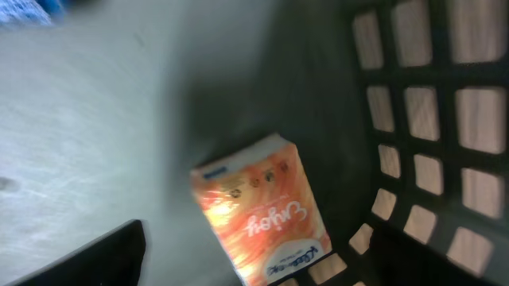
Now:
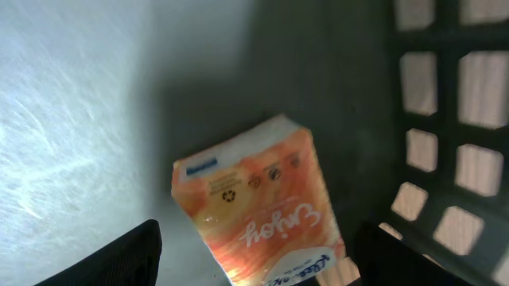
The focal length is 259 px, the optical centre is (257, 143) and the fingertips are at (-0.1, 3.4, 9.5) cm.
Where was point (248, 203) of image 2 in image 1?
[250, 199]
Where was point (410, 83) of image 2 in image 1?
[374, 108]
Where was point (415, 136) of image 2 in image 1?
[383, 149]
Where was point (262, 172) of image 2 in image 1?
[260, 175]
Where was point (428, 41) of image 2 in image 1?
[382, 78]
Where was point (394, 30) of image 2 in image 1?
[359, 68]
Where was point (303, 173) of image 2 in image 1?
[291, 176]
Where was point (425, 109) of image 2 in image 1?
[387, 128]
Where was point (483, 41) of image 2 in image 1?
[415, 78]
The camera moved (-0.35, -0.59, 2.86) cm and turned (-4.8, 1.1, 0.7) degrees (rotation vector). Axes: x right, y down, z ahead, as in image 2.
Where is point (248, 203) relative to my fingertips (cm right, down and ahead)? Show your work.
Match in image 1: (250, 199)
Lens distortion: small
With the camera's turn undone = (250, 199) rotated by (4.8, -1.1, -0.7) degrees = (246, 177)
Disparity in y = 177 - 203 = -26 px
Pixels from centre = 177 - 143 = 34 px
Depth = (focal length * move down - pixels from centre * move ahead) / disparity = (259 * (-0.59) - 34 * 2.86) / (-26) = (-152.81 - 97.24) / (-26) = -250.05 / (-26) = 9.6 cm
Right of the camera = (x - centre x) * depth / focal length = (248 - 257) * 9.6 / 259 = -0.3 cm
Down from the camera = (y - centre y) * depth / focal length = (203 - 143) * 9.6 / 259 = 2.2 cm
From the fingertips = (right, down, depth) - fingertips = (-0.3, 2.2, 9.6) - (-0.1, 3.4, 9.5) = (-0.2, -1.2, 0.1) cm
Between the fingers? maybe
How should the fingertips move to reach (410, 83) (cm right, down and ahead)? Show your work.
Match in image 1: (374, 108)
Lens distortion: small
With the camera's turn undone = (374, 108) rotated by (4.8, -1.1, -0.7) degrees = (369, 85)
Disparity in x = 369 - 410 = -41 px
Pixels from centre = 369 - 257 = 112 px
Depth = (focal length * move right - pixels from centre * move ahead) / disparity = (259 * (-0.35) - 112 * 2.86) / (-41) = (-90.65 - 320.32) / (-41) = -410.97 / (-41) = 10.0 cm
Right of the camera = (x - centre x) * depth / focal length = (410 - 257) * 10.0 / 259 = 5.9 cm
Down from the camera = (y - centre y) * depth / focal length = (83 - 143) * 10.0 / 259 = -2.3 cm
From the fingertips = (right, down, depth) - fingertips = (5.9, -2.3, 10.0) - (-0.1, 3.4, 9.5) = (6.0, -5.7, 0.5) cm
Between the fingers? no
